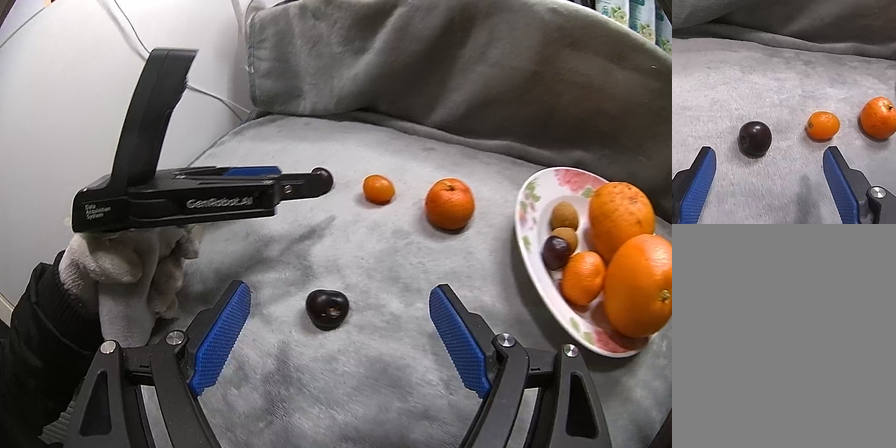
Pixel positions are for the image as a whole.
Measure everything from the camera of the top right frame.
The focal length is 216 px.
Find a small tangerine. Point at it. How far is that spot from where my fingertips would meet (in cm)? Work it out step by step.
Where the fingertips would meet: at (769, 150), depth: about 13.1 cm
Small tangerine: at (822, 125), depth: about 16.8 cm
Forward = object depth - fingertip depth = 16.8 - 13.1 = 3.7 cm
Right of the fingertips: about 4.3 cm
Down from the fingertips: about -1.0 cm
Distance = sqrt(forward^2 + right^2 + down^2) = sqrt(3.7^2 + 4.3^2 + (-1.0)^2) = 5.8 cm
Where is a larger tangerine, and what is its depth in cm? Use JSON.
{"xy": [879, 117], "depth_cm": 17.8}
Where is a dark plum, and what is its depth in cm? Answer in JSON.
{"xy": [755, 137], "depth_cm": 14.6}
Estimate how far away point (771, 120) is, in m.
0.180
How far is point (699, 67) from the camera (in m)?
0.201
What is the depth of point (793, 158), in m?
0.161
